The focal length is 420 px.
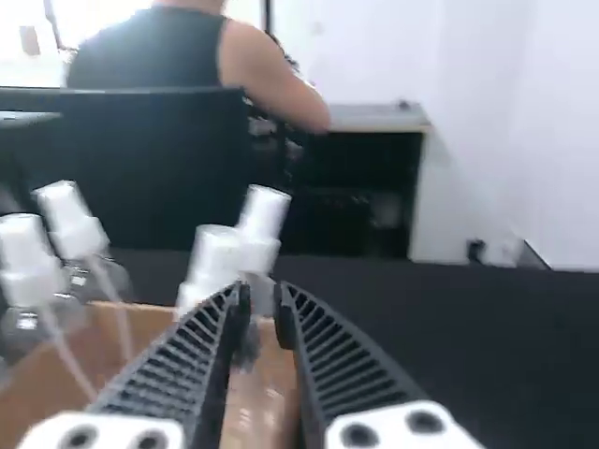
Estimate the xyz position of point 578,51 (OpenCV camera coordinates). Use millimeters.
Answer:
(567, -336, 845)

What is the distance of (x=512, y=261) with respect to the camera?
124.8 centimetres

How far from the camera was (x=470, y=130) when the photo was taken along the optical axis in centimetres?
150.8

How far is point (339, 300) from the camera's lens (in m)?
0.37

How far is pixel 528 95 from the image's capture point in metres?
1.09

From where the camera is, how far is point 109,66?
2.406 ft

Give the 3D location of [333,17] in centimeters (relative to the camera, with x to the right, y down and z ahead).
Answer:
(16.8, -86.7, 181.9)

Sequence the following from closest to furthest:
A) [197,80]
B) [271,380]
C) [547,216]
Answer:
1. [271,380]
2. [197,80]
3. [547,216]

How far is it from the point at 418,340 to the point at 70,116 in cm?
66.6

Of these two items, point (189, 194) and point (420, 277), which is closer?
point (420, 277)

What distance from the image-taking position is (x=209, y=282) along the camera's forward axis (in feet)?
0.66

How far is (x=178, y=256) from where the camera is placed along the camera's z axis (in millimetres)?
476

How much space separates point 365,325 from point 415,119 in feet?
4.65

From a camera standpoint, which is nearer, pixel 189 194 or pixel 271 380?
pixel 271 380

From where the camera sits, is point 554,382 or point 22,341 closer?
point 22,341

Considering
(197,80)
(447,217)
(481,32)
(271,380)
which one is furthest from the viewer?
(447,217)

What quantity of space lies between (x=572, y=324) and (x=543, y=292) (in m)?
0.04

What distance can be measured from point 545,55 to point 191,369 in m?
1.16

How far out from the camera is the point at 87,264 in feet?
0.80

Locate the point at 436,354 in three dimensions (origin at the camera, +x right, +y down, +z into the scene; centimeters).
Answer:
(10.1, 9.6, 30.3)

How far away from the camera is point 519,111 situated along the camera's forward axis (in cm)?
114.3

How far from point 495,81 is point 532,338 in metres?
1.19

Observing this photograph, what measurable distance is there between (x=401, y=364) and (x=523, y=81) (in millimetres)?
1080
